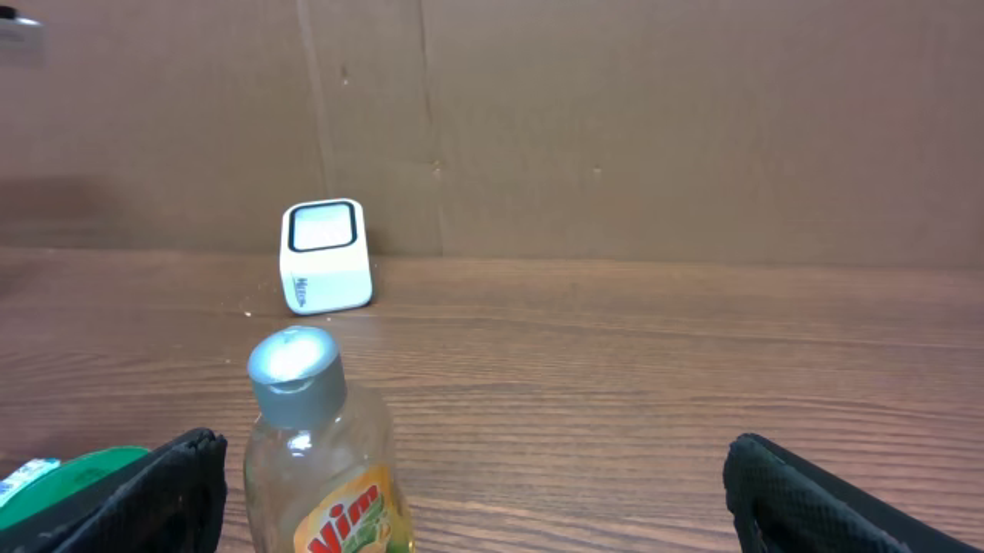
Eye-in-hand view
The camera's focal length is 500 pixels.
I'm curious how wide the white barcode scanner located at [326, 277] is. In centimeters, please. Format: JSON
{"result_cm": 8.6}

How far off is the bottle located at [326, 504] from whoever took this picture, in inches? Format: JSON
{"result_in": 7.0}

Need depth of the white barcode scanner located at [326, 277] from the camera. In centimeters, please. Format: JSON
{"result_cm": 51.1}

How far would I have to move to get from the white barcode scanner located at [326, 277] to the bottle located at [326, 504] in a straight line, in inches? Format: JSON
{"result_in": 14.1}

